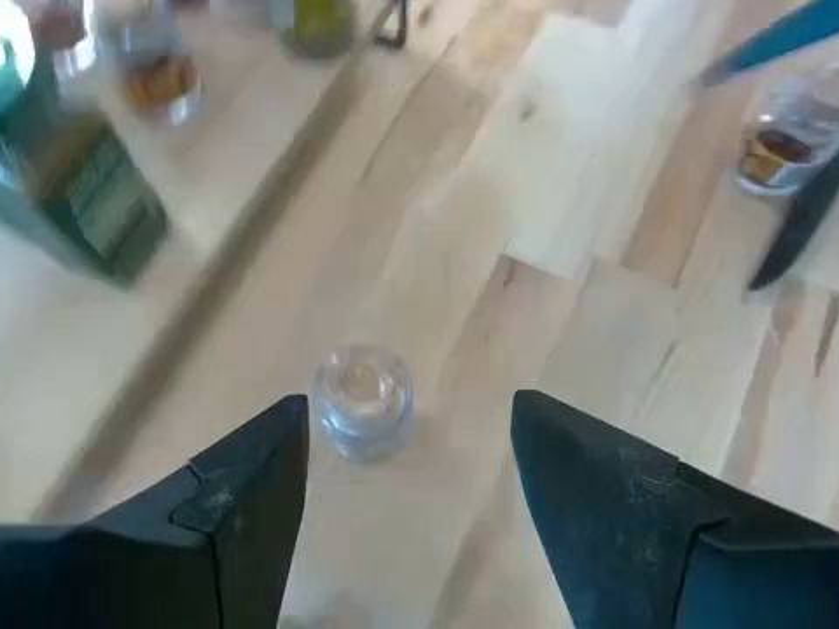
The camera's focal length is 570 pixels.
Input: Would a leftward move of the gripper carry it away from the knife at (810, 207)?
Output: Yes
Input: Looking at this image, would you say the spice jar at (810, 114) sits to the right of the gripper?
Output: Yes
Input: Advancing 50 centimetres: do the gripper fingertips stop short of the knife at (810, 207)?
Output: No
